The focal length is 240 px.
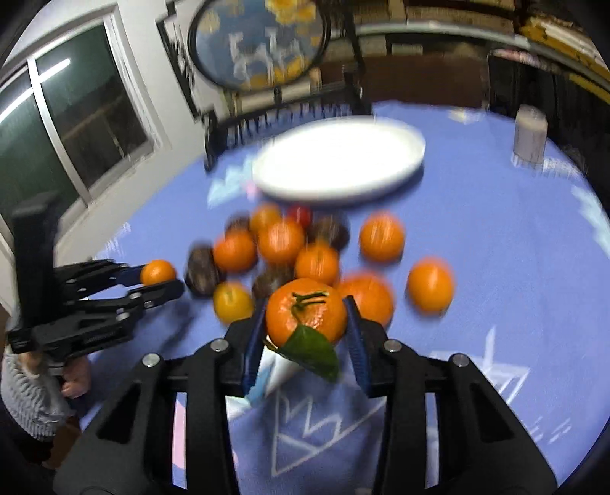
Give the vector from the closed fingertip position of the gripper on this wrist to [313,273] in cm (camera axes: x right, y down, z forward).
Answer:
(0.5, -1.1, 5.5)

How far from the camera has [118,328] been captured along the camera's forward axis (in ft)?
0.350

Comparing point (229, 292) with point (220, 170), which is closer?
point (229, 292)

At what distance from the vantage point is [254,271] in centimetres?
23.3

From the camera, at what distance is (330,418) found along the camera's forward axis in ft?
0.399

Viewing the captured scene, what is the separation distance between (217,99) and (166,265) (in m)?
1.552

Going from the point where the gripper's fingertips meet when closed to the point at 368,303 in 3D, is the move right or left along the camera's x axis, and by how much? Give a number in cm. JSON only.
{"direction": "right", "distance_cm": 3.8}

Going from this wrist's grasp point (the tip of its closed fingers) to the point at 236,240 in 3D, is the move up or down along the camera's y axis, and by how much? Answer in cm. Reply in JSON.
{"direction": "up", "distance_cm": 3.7}

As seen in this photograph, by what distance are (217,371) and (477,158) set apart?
413mm

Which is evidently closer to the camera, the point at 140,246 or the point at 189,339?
the point at 189,339

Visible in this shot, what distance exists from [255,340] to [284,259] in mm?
128

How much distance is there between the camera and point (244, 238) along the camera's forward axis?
22.2 centimetres

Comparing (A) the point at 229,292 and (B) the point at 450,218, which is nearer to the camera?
(A) the point at 229,292

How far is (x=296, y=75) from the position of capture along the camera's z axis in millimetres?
407

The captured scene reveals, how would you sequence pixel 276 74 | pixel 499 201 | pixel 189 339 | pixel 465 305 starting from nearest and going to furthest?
pixel 465 305 < pixel 189 339 < pixel 499 201 < pixel 276 74

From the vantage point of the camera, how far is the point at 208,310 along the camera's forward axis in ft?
0.691

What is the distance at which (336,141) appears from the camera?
0.394m

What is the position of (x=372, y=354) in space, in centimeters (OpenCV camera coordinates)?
(2.3, 3.9, 7.2)

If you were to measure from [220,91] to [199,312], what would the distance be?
159.9 centimetres

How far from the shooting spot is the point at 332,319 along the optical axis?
0.099 m

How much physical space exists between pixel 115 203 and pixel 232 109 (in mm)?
966

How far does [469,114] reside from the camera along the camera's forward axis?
1.344ft

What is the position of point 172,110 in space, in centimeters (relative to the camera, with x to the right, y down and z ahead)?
(-79.5, -78.5, 106.9)

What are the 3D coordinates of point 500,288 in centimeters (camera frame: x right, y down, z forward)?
(16.6, 4.0, 14.5)

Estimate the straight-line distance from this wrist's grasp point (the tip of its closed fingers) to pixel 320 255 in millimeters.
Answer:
67

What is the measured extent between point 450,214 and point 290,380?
8.88 inches

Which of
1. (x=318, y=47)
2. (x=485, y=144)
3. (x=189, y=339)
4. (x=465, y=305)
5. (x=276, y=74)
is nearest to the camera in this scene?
(x=465, y=305)
